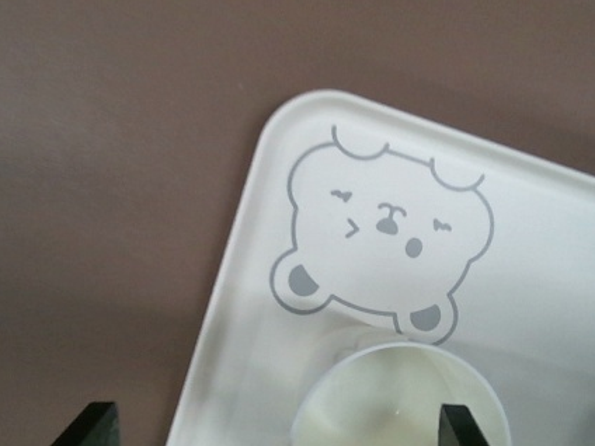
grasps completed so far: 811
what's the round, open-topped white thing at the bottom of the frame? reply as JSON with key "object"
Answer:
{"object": "cup or bowl"}
How far is the bear-face drawing @ (386, 230) from where the picture was taken (millimetres)?
Answer:
Roughly 258mm
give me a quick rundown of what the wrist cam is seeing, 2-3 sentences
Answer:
A white tray with rounded corners sits on a plain brown surface, with a grey line drawing of a bear's face printed near its corner, upside down in this view. A round, open white container stands on the tray at the bottom of the frame. Two dark gripper tips poke in along the bottom edge.
Between the bear-face drawing @ (386, 230) and the surface at (112, 295), what's the distance (millimetres)?
Answer:
Roughly 131mm
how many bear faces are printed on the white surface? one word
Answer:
One
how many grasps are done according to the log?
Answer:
811 grasps
